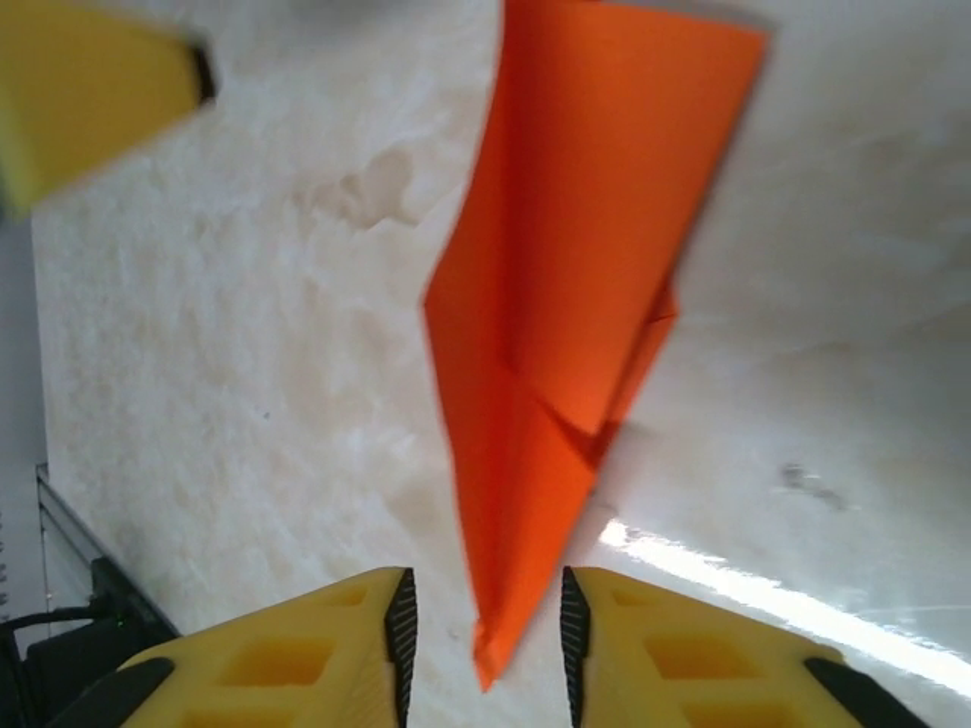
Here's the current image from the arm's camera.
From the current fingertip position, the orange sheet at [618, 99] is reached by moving 32 millimeters right, 69 millimeters up and 89 millimeters forward.
